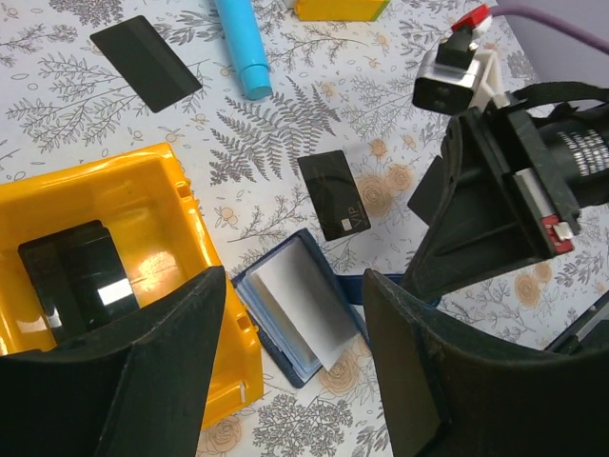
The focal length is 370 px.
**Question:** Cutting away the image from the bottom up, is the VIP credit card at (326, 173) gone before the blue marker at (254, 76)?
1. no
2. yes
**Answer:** 2.

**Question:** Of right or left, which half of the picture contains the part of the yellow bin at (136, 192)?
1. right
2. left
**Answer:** 2.

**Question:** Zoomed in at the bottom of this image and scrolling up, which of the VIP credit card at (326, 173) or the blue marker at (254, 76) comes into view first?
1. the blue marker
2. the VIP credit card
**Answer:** 2.

